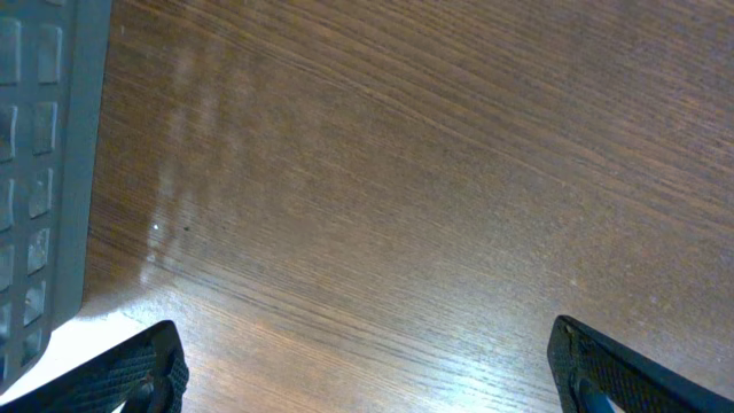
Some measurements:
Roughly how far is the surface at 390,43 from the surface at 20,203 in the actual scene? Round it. 22 centimeters
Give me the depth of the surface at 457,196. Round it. 23 centimeters
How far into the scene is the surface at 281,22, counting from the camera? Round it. 21 centimeters
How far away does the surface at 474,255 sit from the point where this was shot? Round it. 24 centimeters
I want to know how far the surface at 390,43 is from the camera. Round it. 21 centimeters
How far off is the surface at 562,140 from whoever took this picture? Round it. 21 centimeters
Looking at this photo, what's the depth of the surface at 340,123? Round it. 22 centimeters
